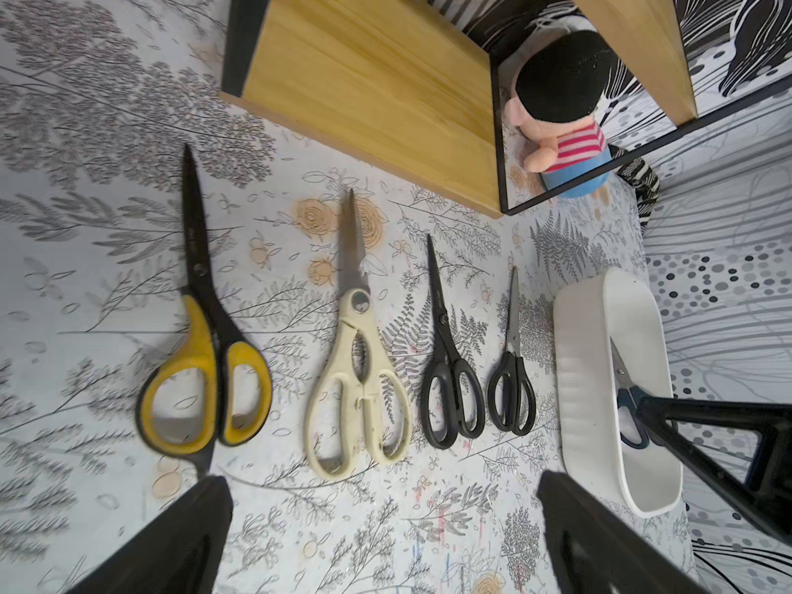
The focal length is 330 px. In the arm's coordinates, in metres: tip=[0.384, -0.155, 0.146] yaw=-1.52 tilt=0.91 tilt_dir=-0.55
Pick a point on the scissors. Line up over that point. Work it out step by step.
Scissors: at (360, 397)
Going straight down, the gripper lands at: (254, 437)
Offset right in the picture ≈ 0.070 m
Offset up in the picture ≈ 0.019 m
Picture right, in the arm's axes = (cos(yaw), sin(yaw)) = (cos(-1.52), sin(-1.52)) = (0.051, -0.999)
Picture up, in the arm's axes = (-sin(yaw), cos(yaw)) = (0.999, 0.051)
Move = offset right × picture right + offset up × picture up = 0.070 × (0.051, -0.999) + 0.019 × (0.999, 0.051) = (0.023, -0.069) m
Goal = tip + move = (0.384, -0.155) + (0.023, -0.069) = (0.407, -0.224) m
Distance to move = √(0.023² + (-0.069)²) = 0.073 m
Already lined up (within 0.02 m)? 0.073 ≥ 0.02, so no
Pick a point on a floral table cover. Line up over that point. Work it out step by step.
Floral table cover: at (57, 97)
Going straight down, the gripper lands at: (254, 437)
Offset right in the picture ≈ -0.110 m
Offset up in the picture ≈ 0.163 m
Picture right, in the arm's axes = (cos(yaw), sin(yaw)) = (cos(-1.52), sin(-1.52)) = (0.051, -0.999)
Picture up, in the arm's axes = (-sin(yaw), cos(yaw)) = (0.999, 0.051)
Move = offset right × picture right + offset up × picture up = -0.110 × (0.051, -0.999) + 0.163 × (0.999, 0.051) = (0.157, 0.118) m
Goal = tip + move = (0.384, -0.155) + (0.157, 0.118) = (0.541, -0.037) m
Distance to move = √(0.157² + 0.118²) = 0.196 m
Already lined up (within 0.02 m)? 0.196 ≥ 0.02, so no
